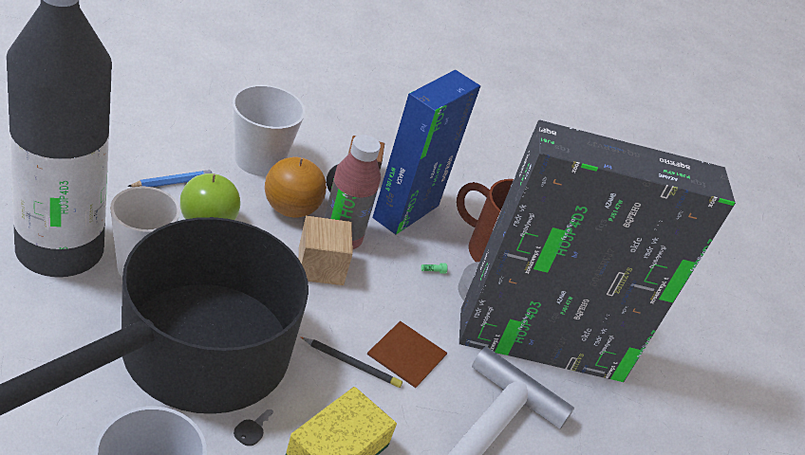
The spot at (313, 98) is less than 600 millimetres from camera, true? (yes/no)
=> no
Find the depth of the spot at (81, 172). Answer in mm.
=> 874 millimetres
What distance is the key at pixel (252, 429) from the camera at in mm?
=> 870 millimetres
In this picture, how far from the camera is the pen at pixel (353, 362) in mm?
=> 954 millimetres
